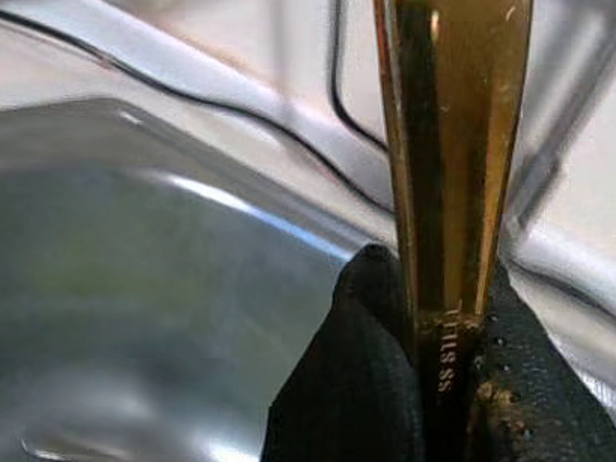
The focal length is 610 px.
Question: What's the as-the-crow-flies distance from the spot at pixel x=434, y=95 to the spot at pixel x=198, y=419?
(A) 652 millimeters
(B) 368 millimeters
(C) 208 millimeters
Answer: (B) 368 millimeters

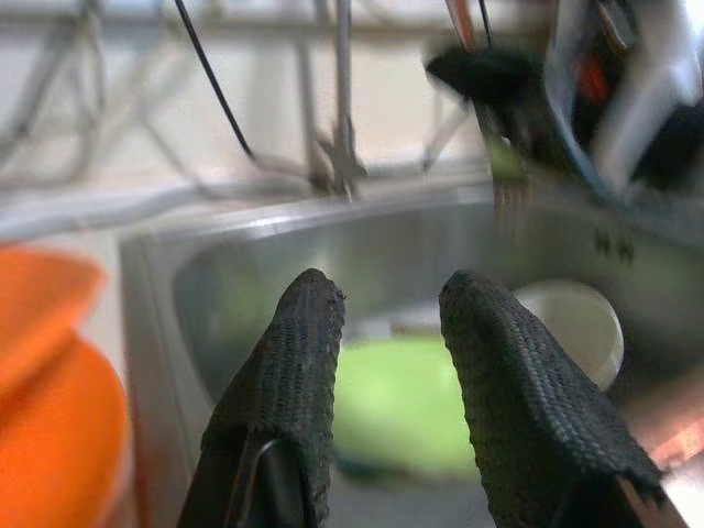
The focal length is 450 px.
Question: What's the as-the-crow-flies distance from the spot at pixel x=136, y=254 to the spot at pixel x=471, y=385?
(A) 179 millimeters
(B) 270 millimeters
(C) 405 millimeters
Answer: (C) 405 millimeters

